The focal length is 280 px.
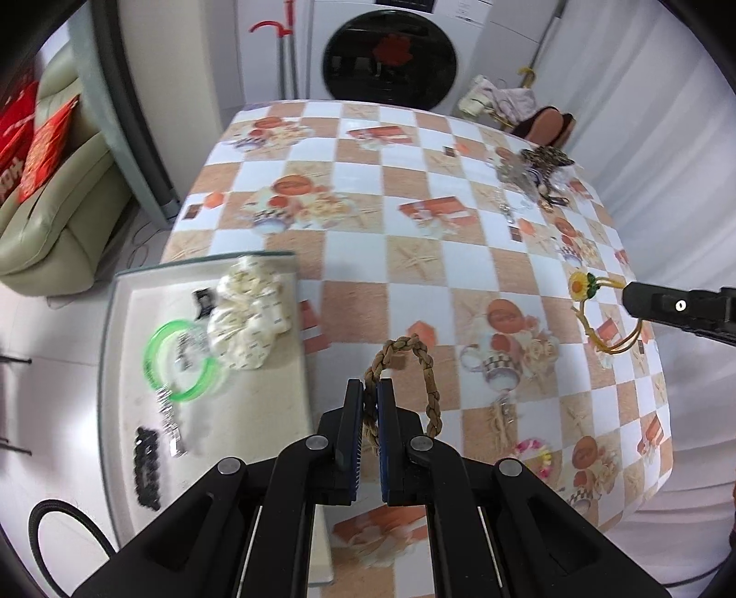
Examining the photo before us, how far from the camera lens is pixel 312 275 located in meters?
0.279

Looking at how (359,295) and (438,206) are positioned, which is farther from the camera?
(438,206)

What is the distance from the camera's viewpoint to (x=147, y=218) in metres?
0.899

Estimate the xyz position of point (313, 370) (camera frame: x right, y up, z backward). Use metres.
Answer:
(-0.051, -0.050, -0.244)

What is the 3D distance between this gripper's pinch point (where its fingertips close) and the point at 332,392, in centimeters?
11.8

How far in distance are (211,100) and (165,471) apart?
90.2 centimetres

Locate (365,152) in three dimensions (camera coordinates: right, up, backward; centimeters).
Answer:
(-0.8, 23.6, -36.6)

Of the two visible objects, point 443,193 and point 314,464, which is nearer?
point 314,464

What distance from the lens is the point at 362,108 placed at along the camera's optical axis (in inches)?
16.25

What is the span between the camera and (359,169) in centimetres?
34.9

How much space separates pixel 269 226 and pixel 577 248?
45.6 cm

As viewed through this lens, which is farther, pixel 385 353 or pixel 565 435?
pixel 565 435

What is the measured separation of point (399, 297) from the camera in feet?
0.927

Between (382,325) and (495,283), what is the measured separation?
0.485ft

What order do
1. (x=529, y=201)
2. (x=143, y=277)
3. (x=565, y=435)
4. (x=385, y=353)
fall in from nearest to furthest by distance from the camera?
(x=385, y=353), (x=143, y=277), (x=565, y=435), (x=529, y=201)

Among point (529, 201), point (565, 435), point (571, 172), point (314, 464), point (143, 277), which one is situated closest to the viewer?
point (314, 464)

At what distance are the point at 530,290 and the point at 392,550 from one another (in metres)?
0.324

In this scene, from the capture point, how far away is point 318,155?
0.352 metres

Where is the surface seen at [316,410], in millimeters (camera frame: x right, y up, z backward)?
(-47, -82, -230)

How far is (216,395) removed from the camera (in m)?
0.215

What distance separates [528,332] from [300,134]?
1.398 ft

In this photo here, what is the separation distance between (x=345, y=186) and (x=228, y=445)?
1.041 ft

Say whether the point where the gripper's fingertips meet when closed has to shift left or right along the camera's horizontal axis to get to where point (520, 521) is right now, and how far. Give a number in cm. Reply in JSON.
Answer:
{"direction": "right", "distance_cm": 3.4}

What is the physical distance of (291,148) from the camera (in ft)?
1.157

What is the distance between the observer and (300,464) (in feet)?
0.223

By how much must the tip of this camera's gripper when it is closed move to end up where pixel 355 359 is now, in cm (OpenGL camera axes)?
(-1.4, -0.6, -12.2)

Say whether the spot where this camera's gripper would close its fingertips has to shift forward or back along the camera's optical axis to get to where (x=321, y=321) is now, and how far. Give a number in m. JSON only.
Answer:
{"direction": "forward", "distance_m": 0.131}
